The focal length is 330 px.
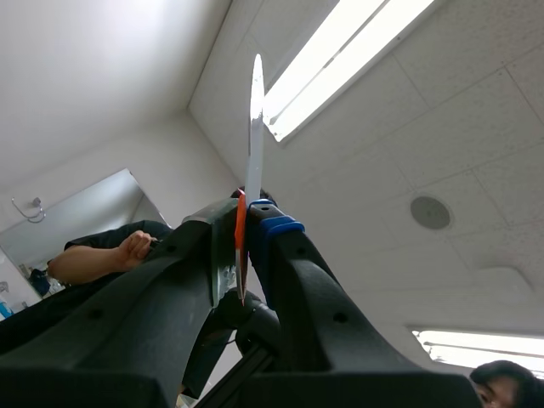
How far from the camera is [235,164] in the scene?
8.727 feet

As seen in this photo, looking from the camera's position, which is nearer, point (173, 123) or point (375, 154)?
point (375, 154)

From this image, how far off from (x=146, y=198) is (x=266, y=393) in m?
2.648

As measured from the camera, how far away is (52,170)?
219.4 cm

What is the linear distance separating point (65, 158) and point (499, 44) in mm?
2397

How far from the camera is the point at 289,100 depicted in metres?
1.833

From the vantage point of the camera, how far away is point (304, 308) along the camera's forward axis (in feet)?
0.232

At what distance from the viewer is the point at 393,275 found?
6.791 ft

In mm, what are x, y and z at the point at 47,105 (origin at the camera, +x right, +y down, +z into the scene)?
(-1109, -464, 1580)

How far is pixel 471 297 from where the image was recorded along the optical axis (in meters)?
1.730

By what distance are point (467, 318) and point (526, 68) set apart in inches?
53.11

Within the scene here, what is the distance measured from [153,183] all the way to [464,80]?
2.087 meters

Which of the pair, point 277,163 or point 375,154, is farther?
point 277,163

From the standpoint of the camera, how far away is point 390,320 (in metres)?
2.360

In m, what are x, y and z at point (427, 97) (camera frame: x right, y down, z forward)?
(0.603, -0.420, 1.322)

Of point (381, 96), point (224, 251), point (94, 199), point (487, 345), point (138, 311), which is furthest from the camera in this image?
point (94, 199)

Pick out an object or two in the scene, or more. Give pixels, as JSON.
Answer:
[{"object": "white disc", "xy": [254, 128]}]

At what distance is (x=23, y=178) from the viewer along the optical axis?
2.056m
